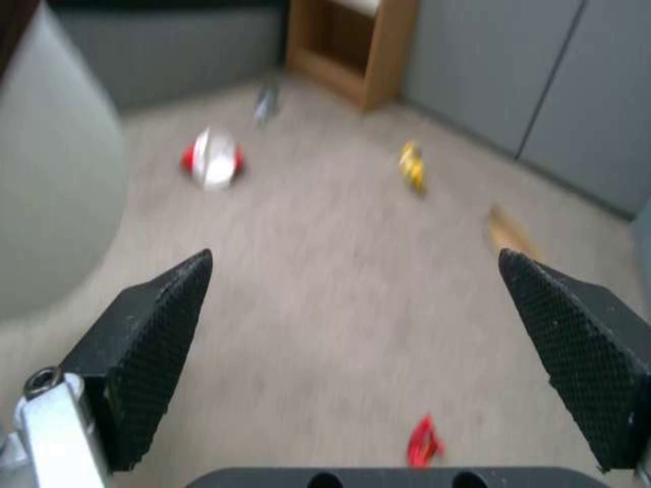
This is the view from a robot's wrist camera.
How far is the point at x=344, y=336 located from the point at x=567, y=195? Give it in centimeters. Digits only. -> 98.5
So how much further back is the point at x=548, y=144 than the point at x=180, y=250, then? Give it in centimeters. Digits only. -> 56.7
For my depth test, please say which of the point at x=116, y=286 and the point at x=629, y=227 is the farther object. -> point at x=629, y=227
